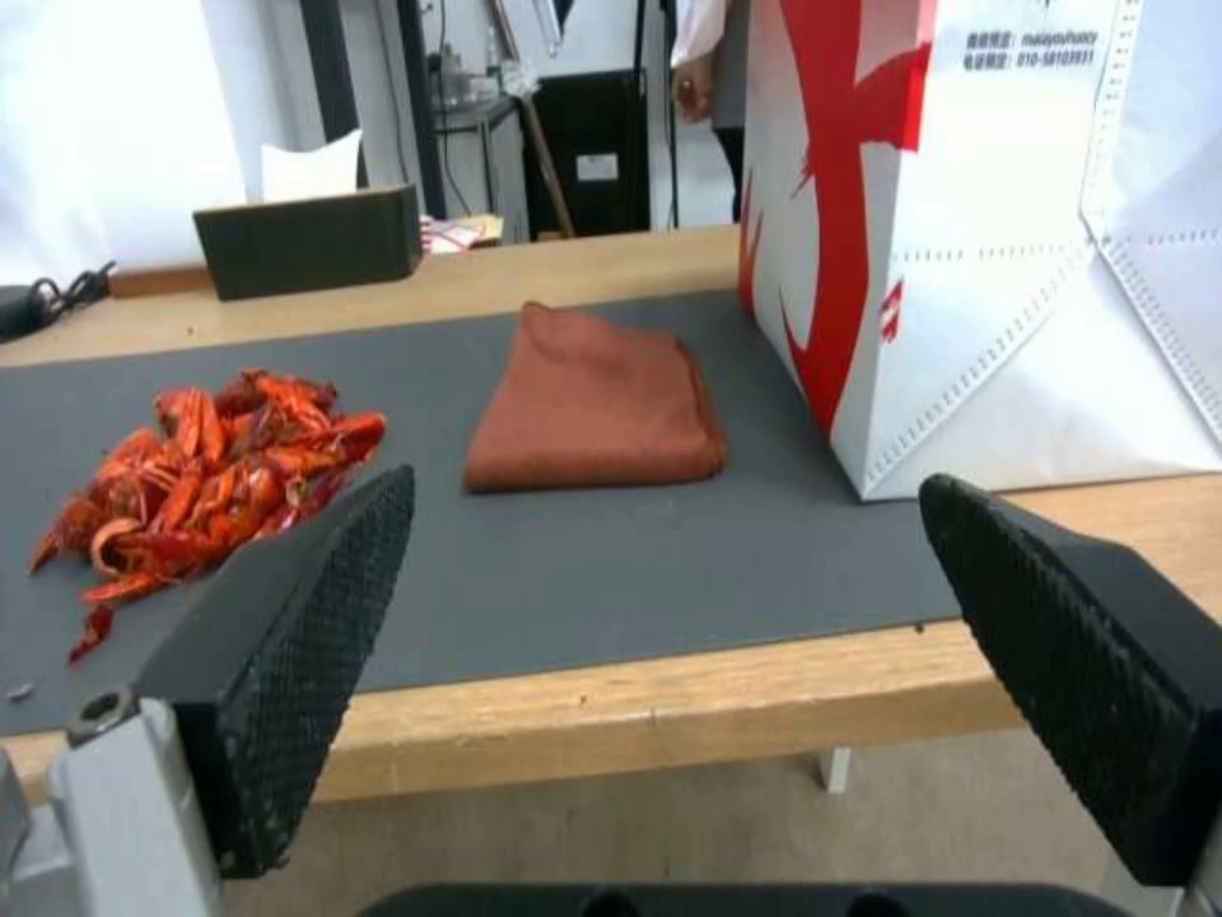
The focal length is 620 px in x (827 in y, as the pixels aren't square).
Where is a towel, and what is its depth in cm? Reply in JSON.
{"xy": [591, 409], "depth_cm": 39.3}
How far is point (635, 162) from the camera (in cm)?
270.6
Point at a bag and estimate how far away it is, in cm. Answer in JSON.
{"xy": [968, 228], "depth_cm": 27.7}
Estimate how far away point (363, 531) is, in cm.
10.4
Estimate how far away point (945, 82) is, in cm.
25.8
